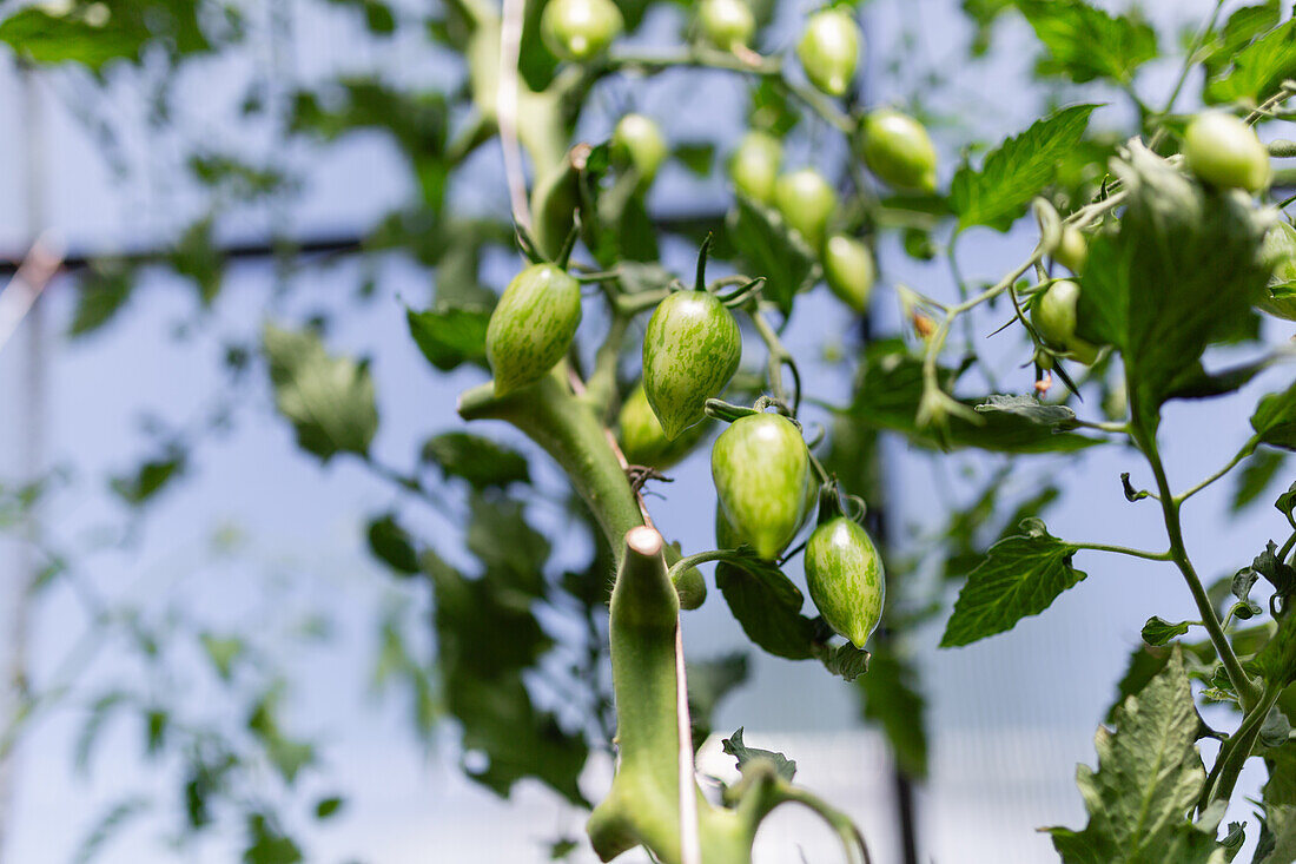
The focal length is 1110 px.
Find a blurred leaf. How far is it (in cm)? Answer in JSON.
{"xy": [1144, 782], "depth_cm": 28.1}
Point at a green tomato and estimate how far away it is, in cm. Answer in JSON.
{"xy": [688, 357], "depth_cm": 29.6}
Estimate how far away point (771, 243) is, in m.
0.408
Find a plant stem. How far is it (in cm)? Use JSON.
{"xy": [1189, 571], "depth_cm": 29.1}
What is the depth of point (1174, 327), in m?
0.260
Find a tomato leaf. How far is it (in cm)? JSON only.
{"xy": [1169, 276], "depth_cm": 25.1}
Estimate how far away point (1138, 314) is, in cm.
26.1
